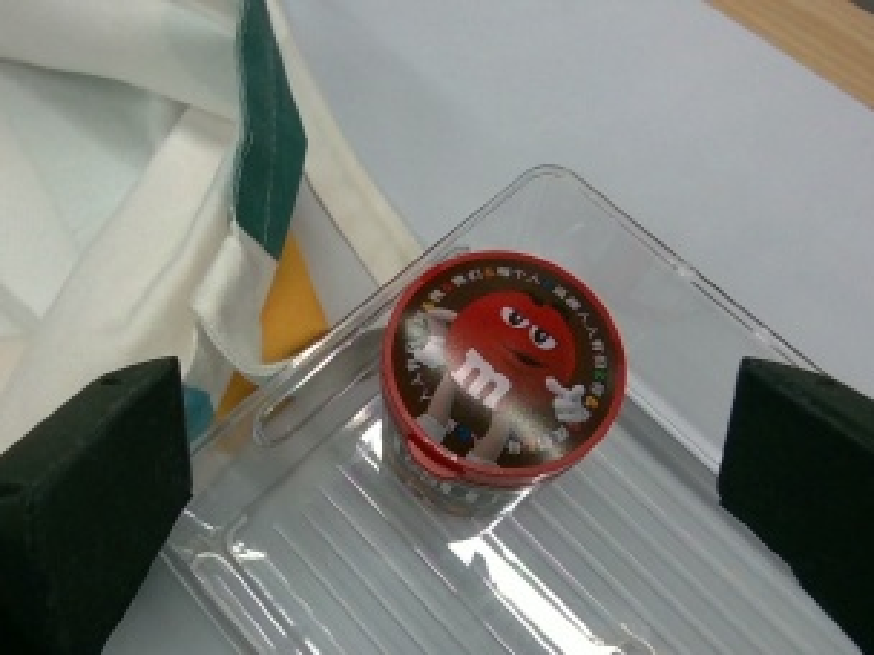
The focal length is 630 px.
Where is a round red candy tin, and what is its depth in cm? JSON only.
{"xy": [501, 351], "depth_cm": 16.3}
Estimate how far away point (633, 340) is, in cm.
25.3
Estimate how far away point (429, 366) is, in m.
0.162
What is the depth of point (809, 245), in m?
0.274
